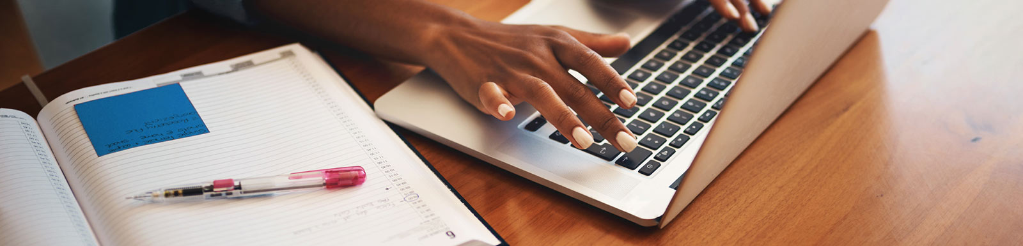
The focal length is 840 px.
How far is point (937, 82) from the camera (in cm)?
63.8
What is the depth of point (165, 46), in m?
0.680
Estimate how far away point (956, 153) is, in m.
0.564
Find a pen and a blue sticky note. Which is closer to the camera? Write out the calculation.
Pen: pixel (259, 186), depth ≈ 48.5 cm
Blue sticky note: pixel (139, 119), depth ≈ 54.2 cm
Depths: 48.5 < 54.2
Answer: pen
